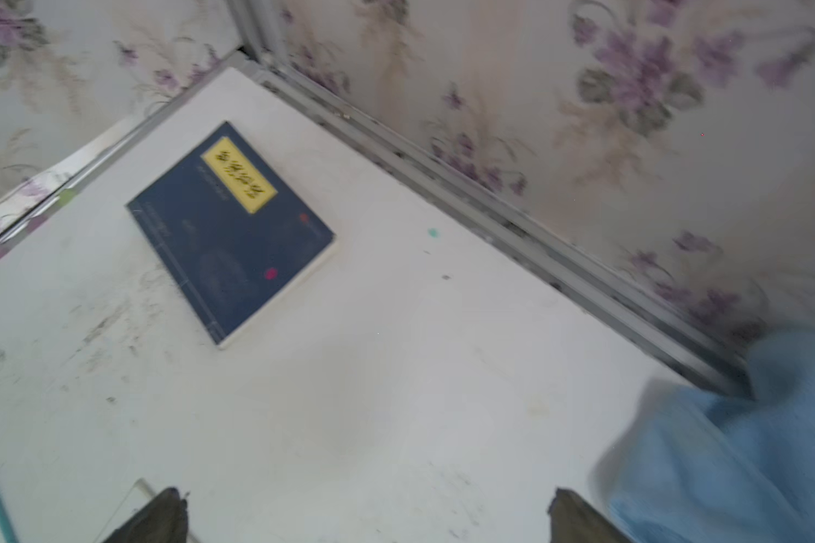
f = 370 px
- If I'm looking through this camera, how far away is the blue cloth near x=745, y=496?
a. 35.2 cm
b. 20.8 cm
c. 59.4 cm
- b
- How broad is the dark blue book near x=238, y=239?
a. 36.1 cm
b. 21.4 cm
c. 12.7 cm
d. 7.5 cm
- c
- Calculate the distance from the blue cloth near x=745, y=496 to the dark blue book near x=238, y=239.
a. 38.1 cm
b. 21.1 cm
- a
